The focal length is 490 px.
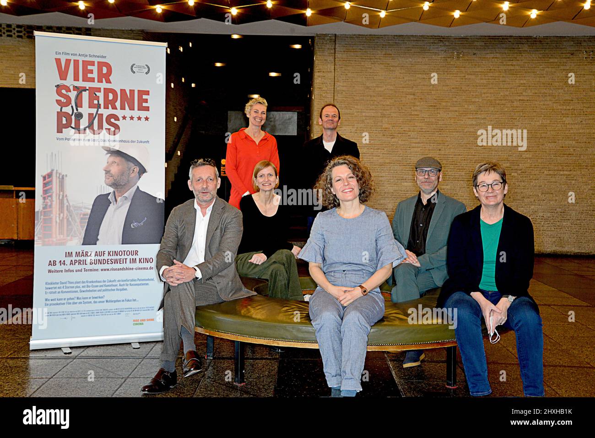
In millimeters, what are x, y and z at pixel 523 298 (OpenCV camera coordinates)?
(1363, 478, 2963)

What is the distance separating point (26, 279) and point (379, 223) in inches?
228

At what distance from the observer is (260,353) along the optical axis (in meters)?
3.96

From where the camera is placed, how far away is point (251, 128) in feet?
16.3

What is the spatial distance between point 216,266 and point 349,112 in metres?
8.04

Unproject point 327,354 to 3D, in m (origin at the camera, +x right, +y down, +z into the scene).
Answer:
(0.17, 0.76, 2.75)

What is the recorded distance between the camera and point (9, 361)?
359 centimetres

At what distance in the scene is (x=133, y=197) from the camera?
156 inches

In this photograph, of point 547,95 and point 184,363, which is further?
point 547,95

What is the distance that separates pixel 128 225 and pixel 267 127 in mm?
12591

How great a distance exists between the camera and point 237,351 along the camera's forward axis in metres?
3.25

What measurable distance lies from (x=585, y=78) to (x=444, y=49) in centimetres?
299

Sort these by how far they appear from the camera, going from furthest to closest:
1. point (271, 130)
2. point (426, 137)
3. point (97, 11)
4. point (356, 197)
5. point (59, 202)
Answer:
point (271, 130) > point (426, 137) > point (97, 11) > point (59, 202) > point (356, 197)

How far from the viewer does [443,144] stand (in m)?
10.7

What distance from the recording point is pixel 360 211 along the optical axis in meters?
3.19

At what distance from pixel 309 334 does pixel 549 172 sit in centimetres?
949

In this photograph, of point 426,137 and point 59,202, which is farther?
point 426,137

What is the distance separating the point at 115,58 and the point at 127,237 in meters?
1.41

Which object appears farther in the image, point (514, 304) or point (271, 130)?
point (271, 130)

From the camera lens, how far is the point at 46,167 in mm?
3740

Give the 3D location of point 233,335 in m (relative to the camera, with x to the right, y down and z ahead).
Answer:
(-0.40, 0.73, 3.09)

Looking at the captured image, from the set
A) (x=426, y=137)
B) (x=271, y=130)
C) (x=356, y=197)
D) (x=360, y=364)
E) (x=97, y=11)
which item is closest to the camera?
(x=360, y=364)

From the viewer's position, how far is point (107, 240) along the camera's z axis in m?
3.88
